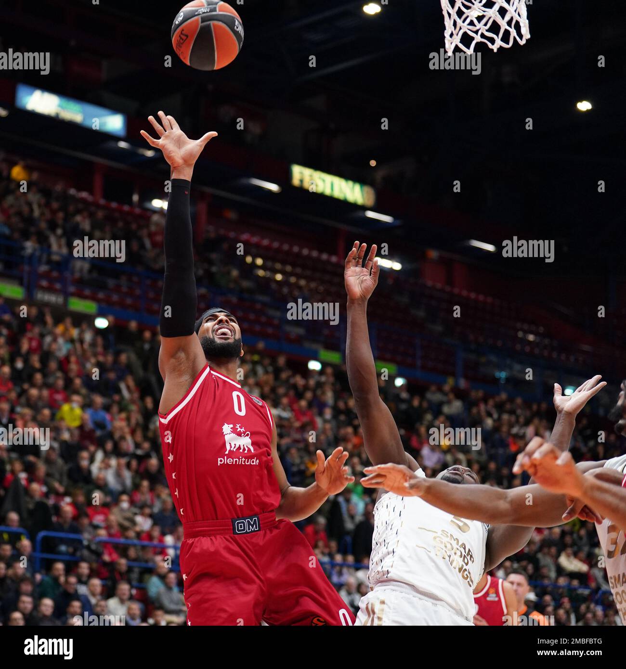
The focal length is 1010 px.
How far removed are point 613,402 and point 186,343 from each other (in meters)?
21.3

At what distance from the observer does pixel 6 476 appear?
1189 cm

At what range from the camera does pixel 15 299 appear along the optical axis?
16.3 m

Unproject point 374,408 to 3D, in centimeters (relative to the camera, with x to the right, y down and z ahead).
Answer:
(29, 35, 473)

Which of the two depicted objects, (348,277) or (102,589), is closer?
(348,277)

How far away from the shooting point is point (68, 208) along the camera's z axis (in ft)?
63.0

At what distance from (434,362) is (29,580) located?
46.8 ft

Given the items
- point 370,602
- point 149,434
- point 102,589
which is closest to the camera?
point 370,602

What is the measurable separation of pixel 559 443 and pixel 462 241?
22.5 metres

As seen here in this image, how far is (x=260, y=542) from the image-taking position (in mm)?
4746

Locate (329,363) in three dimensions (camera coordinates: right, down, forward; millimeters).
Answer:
(338, 583, 20578)

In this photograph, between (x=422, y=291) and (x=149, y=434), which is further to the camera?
(x=422, y=291)

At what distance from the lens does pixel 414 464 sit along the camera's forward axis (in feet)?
15.8

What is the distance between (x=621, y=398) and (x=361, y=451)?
1278 cm

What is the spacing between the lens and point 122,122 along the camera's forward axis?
20172 mm

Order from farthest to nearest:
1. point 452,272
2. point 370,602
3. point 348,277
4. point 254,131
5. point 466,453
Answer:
point 452,272 → point 254,131 → point 466,453 → point 348,277 → point 370,602

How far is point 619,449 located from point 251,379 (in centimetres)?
993

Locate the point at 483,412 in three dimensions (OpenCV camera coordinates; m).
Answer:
(3.44, 1.57, 20.39)

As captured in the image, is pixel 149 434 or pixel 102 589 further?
pixel 149 434

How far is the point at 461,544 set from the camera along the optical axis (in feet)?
14.4

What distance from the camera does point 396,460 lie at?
15.3ft

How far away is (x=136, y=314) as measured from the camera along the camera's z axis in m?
18.1

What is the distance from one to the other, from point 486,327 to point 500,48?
6.80 m
